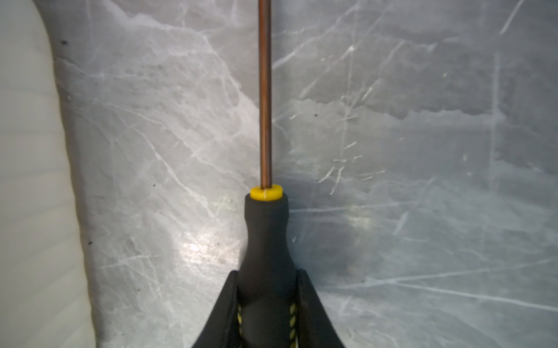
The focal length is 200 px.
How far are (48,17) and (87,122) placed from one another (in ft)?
0.151

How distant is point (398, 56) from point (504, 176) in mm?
65

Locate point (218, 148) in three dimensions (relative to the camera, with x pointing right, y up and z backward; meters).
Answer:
(-0.026, 0.009, -0.092)

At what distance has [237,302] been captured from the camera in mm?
76

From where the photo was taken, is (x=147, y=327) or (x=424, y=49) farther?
(x=147, y=327)

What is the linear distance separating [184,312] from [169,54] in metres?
0.126

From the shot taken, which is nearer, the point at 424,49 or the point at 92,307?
the point at 424,49

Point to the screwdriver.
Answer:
(267,235)

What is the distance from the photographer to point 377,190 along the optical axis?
0.087 meters

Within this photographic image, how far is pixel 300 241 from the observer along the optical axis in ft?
0.313

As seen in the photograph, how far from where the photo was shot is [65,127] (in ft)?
0.320

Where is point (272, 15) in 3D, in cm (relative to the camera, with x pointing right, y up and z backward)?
(-0.1, 5.9, -8.0)

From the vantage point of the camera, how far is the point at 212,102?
0.089m

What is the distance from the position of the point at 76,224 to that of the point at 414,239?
166 millimetres

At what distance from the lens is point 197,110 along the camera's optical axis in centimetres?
9.0

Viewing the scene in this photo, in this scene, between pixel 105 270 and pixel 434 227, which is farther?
pixel 105 270

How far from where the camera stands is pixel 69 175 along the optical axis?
0.097 metres

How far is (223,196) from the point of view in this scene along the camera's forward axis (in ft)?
0.313
